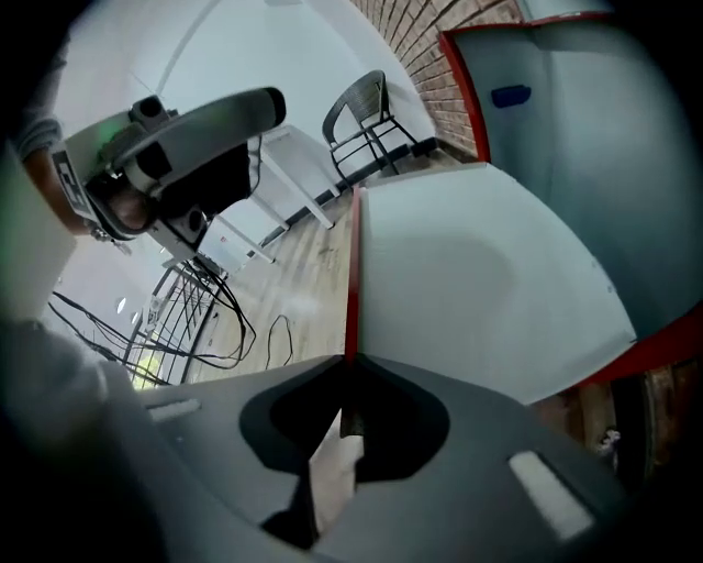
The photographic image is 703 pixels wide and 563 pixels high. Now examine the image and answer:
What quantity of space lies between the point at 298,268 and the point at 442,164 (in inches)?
44.70

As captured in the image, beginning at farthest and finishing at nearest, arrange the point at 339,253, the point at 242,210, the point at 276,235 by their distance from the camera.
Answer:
the point at 276,235, the point at 242,210, the point at 339,253

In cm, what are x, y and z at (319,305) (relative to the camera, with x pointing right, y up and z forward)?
(-16.5, -13.3, 75.5)

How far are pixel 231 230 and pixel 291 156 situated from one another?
78.6 centimetres

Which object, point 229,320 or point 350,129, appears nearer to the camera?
point 350,129

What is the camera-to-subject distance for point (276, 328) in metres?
0.862

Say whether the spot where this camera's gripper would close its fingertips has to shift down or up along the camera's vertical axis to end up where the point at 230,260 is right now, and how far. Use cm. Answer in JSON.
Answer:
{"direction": "up", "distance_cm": 31.3}

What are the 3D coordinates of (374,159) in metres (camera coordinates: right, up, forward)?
(0.161, 0.959, 1.193)

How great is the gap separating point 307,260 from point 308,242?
219 millimetres

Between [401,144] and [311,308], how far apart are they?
1352 millimetres

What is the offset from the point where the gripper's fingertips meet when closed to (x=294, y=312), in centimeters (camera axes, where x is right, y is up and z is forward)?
(-30.8, -13.8, 72.9)

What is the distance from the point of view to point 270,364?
0.720 meters

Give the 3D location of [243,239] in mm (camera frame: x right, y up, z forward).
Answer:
(-944, 318, 1235)

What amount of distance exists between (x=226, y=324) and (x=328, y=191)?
1.618 metres

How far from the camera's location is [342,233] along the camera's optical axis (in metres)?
1.000

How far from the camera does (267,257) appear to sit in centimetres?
148.3

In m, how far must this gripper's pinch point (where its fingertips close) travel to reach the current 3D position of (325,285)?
0.715

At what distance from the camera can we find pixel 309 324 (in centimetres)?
71.8

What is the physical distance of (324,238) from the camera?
1114 mm

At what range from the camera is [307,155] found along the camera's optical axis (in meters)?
1.168

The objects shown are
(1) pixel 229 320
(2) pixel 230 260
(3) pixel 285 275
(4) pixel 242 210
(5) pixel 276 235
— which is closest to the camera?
(3) pixel 285 275

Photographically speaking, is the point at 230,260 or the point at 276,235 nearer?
the point at 276,235

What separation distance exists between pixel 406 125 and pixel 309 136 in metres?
0.739

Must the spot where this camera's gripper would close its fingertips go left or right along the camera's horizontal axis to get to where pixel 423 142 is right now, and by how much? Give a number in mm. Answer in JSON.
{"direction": "right", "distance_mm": 496}

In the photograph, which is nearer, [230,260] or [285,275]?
[285,275]

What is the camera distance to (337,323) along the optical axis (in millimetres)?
629

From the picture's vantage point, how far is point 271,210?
1.567 meters
